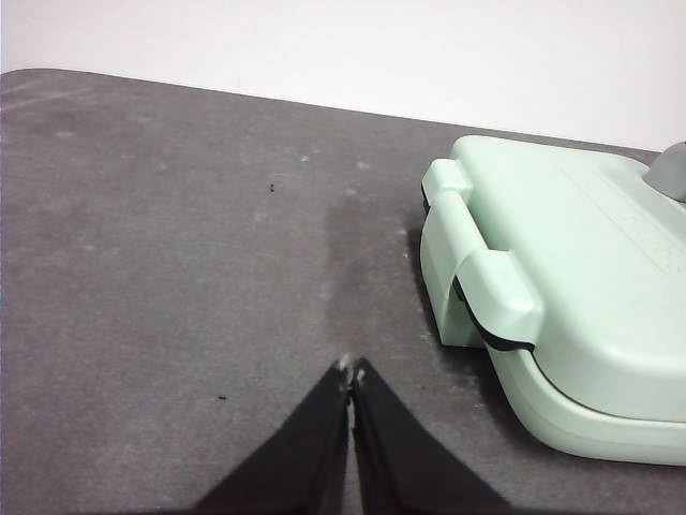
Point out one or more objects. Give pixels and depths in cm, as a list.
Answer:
- griddle cover [579, 269]: 23.8 cm

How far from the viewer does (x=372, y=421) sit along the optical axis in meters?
0.088

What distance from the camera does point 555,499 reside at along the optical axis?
23.2 cm

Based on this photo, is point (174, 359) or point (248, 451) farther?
point (174, 359)

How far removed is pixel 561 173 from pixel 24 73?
2.126 ft

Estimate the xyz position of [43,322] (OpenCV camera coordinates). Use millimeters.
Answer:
(-174, 36, 276)

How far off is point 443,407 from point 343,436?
17.7 centimetres

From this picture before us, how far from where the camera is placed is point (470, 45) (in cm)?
66.2

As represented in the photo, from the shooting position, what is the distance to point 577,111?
0.717 metres

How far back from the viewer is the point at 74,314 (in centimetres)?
28.5

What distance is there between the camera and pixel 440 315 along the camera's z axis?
0.300 m

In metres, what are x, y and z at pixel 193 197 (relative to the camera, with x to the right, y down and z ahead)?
(-0.135, -0.052, 0.419)

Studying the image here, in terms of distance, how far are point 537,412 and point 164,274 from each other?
242mm

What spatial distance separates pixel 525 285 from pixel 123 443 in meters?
0.201

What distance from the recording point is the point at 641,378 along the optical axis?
192mm

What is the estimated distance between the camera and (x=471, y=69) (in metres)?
0.680

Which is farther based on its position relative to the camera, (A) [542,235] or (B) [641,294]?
(A) [542,235]

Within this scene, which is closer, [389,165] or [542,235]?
[542,235]
